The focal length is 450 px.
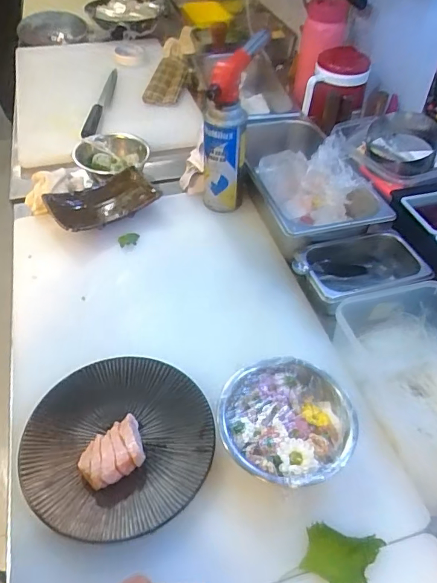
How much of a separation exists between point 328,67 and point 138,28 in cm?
68.6

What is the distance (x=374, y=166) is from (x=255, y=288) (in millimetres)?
330

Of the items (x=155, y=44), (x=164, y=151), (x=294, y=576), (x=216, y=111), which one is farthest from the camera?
(x=155, y=44)

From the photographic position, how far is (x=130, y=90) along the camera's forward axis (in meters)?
1.06

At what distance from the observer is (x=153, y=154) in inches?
36.60

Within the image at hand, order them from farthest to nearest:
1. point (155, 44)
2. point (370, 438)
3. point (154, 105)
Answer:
point (155, 44), point (154, 105), point (370, 438)

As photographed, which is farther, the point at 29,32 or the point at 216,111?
the point at 29,32

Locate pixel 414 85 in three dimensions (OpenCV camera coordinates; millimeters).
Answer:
(410, -430, 942)

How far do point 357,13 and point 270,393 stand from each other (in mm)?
845

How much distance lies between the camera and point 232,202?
0.75 metres

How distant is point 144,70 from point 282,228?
71.5cm

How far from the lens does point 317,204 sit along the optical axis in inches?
28.88

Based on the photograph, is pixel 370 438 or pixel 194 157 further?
pixel 194 157

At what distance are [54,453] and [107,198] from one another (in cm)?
43.7

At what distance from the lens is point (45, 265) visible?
0.67 m

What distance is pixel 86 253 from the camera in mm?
690

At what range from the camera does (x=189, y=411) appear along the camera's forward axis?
503 mm

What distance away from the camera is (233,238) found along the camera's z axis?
710 millimetres

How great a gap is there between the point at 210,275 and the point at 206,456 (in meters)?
0.29

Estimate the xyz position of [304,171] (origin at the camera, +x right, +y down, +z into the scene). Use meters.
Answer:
(0.144, -0.201, 0.758)

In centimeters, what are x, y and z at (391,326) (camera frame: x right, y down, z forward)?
(22.7, 4.6, 59.3)

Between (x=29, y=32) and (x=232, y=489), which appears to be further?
(x=29, y=32)

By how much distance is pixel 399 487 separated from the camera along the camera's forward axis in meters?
0.47
